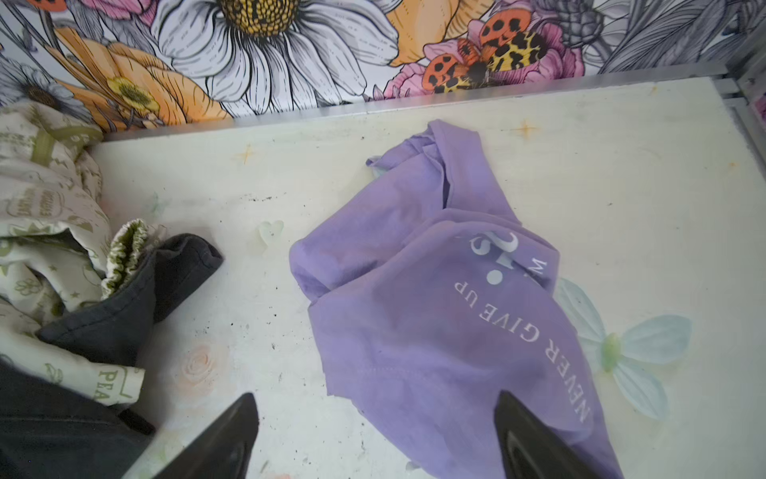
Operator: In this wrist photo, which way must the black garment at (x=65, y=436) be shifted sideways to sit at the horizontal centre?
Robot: right
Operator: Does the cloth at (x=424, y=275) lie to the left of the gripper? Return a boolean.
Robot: false
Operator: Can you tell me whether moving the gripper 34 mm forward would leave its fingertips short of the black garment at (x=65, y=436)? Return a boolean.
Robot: true
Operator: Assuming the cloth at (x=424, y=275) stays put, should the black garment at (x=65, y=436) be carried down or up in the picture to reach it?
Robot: up
